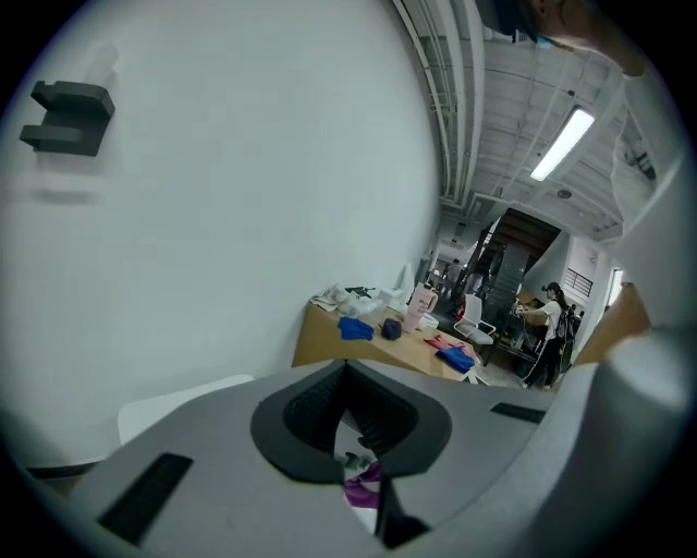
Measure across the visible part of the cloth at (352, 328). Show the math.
Real span ≈ 13.2 cm
Edge pixels: (340, 328), (373, 328)
Span in pixels = 373 - 340 = 33 px
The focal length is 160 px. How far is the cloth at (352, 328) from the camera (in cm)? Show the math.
Distance from the camera = focal length · real span / span in pixels = 160 · 13.2 / 33 = 64.0 cm
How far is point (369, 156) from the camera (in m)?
0.692
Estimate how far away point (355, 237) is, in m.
0.858
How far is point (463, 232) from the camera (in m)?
3.784
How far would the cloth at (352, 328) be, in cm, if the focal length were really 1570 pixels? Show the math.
Distance from the camera = focal length · real span / span in pixels = 1570 · 13.2 / 33 = 628.0 cm
